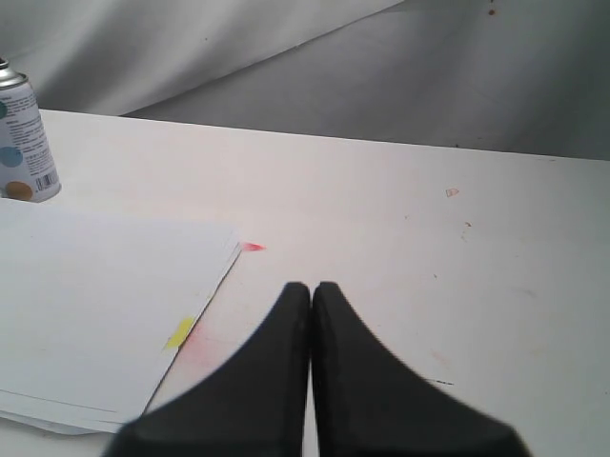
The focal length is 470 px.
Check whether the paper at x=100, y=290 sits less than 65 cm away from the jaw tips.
Yes.
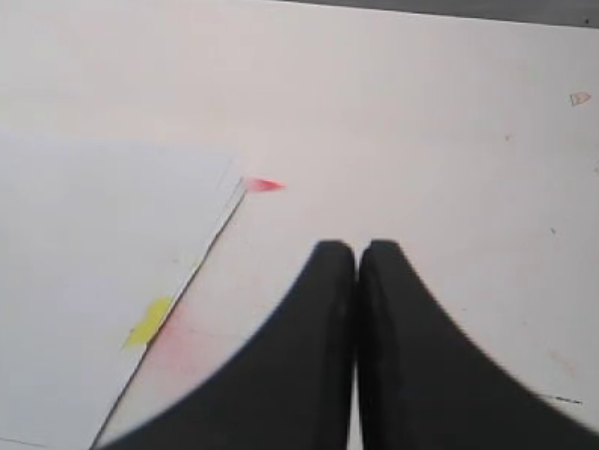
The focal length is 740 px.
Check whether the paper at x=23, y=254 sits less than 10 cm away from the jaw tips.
No.
